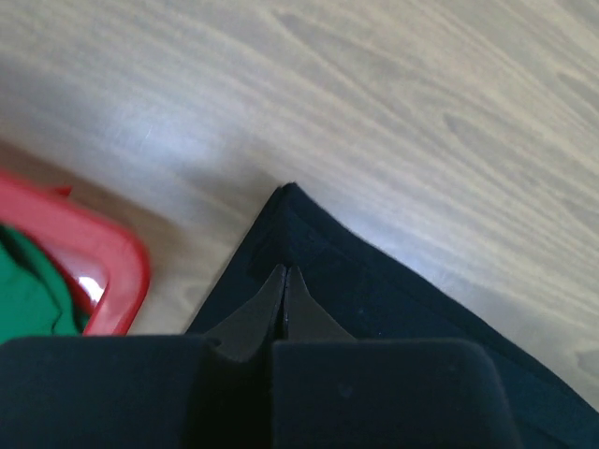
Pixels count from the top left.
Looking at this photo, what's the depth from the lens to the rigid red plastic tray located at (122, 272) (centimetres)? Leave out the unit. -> 13
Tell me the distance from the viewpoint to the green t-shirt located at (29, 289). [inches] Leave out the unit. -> 7
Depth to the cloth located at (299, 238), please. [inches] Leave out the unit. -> 9
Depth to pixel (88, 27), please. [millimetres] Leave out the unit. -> 187
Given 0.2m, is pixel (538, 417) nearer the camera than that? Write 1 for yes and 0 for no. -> 0
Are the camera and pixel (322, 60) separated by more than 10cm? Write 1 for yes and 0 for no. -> 1
